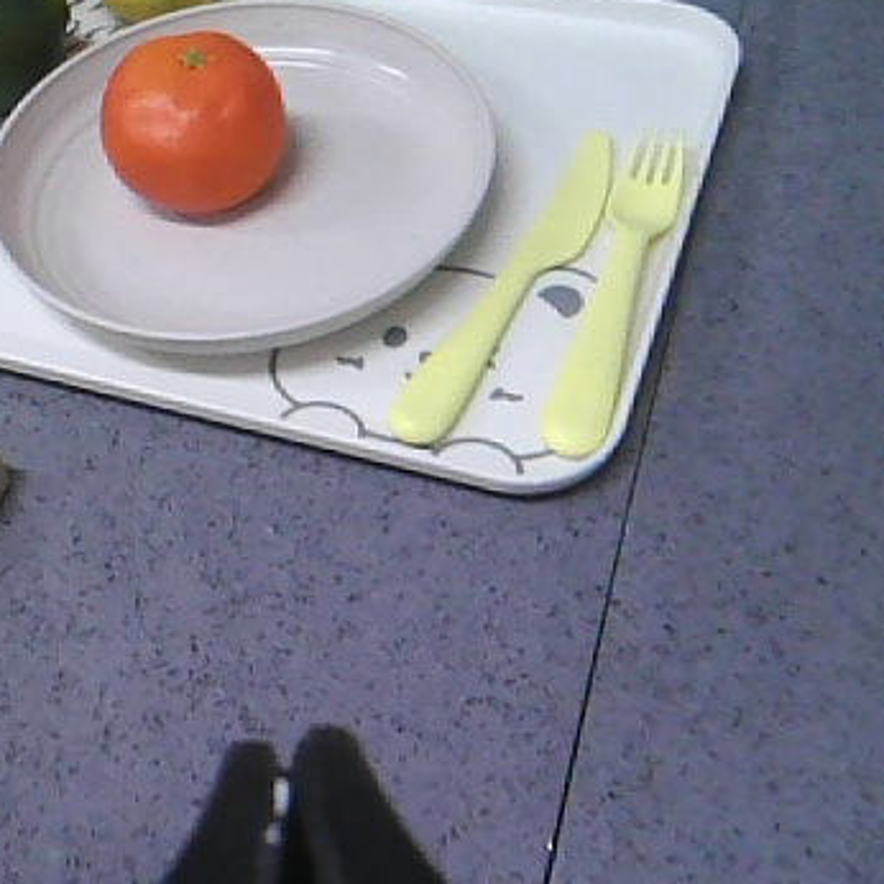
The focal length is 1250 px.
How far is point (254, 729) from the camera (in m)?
0.375
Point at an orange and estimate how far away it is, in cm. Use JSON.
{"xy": [195, 121], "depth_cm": 46.2}
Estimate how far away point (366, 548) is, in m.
0.409
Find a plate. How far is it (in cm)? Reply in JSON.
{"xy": [376, 190], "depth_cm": 50.6}
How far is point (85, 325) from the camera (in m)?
0.477
